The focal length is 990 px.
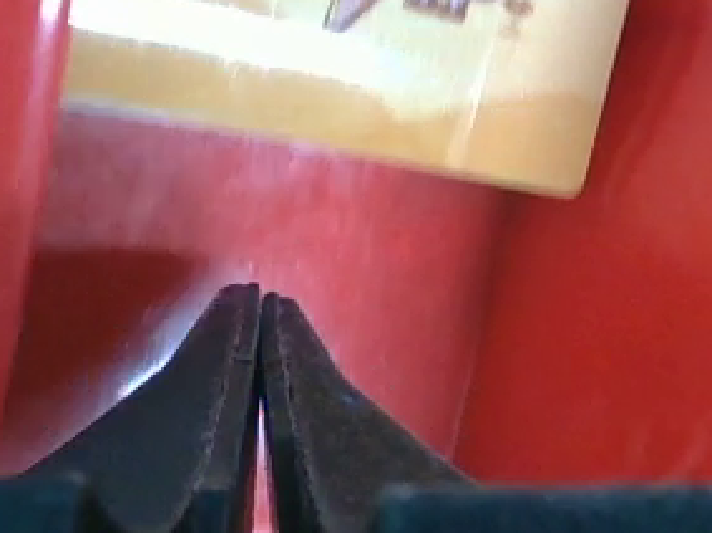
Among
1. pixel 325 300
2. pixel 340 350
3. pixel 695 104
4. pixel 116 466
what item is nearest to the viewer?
pixel 116 466

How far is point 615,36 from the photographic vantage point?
0.517ft

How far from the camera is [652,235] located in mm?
159

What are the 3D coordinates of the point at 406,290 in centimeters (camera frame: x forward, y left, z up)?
(18.1, -0.9, -0.4)

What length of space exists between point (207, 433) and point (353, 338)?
0.301 ft

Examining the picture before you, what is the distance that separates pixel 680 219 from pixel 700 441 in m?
0.03

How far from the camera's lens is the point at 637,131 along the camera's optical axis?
0.535ft

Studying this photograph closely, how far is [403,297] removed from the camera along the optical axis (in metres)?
0.18

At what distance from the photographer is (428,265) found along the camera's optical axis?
0.18 meters

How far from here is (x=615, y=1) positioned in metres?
0.16

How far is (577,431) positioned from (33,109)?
0.388 feet

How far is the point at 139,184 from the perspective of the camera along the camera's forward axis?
155 mm

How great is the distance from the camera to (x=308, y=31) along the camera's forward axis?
136mm

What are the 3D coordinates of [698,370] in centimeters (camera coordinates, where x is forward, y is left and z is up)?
(15.0, -5.0, -1.5)

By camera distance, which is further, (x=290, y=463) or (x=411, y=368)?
(x=411, y=368)

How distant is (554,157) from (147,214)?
0.07m

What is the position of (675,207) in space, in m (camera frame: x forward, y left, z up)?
(0.156, -0.049, 0.009)

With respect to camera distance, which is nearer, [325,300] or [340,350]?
[340,350]

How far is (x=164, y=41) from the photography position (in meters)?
0.13

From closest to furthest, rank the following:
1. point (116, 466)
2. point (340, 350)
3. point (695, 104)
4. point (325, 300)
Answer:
point (116, 466) → point (340, 350) → point (695, 104) → point (325, 300)

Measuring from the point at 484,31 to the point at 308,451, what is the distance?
0.277 feet

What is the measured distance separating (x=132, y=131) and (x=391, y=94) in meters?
0.04

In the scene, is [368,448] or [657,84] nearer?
[368,448]
